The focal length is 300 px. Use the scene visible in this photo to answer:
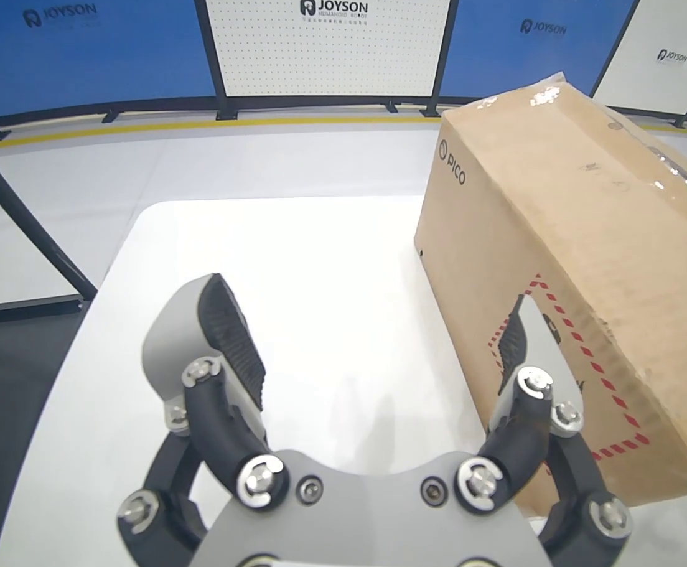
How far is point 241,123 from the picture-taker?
197.3 centimetres

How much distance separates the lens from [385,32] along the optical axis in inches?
70.20

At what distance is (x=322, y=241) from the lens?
1.280 ft

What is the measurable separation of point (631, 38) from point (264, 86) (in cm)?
280.5

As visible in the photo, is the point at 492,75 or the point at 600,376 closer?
the point at 600,376

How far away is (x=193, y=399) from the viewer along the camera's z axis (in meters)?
0.07

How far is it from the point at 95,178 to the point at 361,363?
190.3 centimetres

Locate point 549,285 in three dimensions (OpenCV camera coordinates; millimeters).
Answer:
(111, 1, 149)

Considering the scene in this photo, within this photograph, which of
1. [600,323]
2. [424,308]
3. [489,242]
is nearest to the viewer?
[600,323]

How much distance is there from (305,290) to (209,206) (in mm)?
206

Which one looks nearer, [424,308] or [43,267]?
[424,308]

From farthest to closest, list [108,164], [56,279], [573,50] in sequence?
[573,50] → [108,164] → [56,279]

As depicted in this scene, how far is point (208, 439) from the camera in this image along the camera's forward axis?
2.61 inches

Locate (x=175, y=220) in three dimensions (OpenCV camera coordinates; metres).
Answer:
(-0.225, -0.085, 0.410)

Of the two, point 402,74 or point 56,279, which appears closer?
point 56,279

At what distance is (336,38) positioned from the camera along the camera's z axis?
177.9 centimetres

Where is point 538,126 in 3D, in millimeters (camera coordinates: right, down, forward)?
(153, -125, 215)

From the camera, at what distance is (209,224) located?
15.91 inches

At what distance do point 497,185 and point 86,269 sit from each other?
1461 millimetres

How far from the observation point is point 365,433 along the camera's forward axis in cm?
24.5

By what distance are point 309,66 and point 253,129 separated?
0.54m

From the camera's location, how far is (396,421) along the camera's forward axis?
9.88 inches

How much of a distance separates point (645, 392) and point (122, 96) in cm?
260.2
